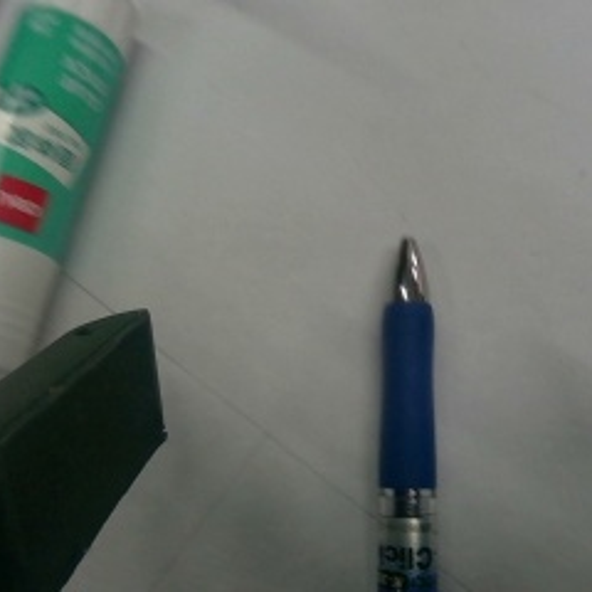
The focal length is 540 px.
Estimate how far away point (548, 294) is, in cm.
12.6
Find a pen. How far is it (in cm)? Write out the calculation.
Pixel: (408, 450)
Opposite edges: (383, 414), (432, 414)
Span in the image = 432 - 383 = 49 px
Real span: about 1.0 cm
Distance from the camera = focal length * real span / span in the image = 540 * 1.0 / 49 = 11.0 cm
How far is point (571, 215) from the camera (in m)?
0.13
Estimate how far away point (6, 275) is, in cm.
11.0
